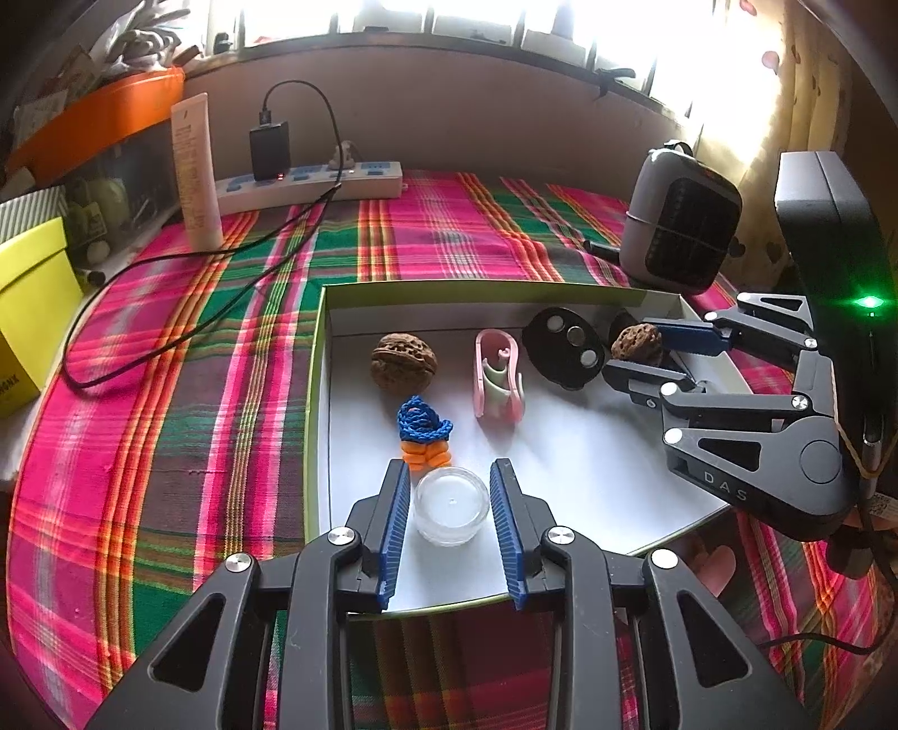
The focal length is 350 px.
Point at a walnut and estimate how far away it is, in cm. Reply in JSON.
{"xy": [403, 363], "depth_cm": 15.2}
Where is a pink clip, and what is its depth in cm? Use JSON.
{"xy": [497, 378], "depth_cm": 16.2}
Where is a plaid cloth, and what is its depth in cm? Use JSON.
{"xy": [173, 467], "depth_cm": 12.4}
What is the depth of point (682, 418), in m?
0.120
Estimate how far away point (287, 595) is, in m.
0.062
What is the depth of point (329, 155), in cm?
41.4
